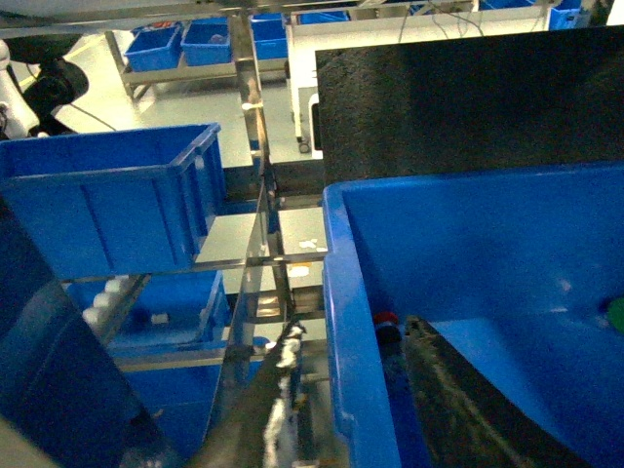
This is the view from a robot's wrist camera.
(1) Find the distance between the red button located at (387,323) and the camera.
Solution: 0.396 meters
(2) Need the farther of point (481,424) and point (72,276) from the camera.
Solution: point (72,276)
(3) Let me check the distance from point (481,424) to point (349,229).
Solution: 0.233 meters
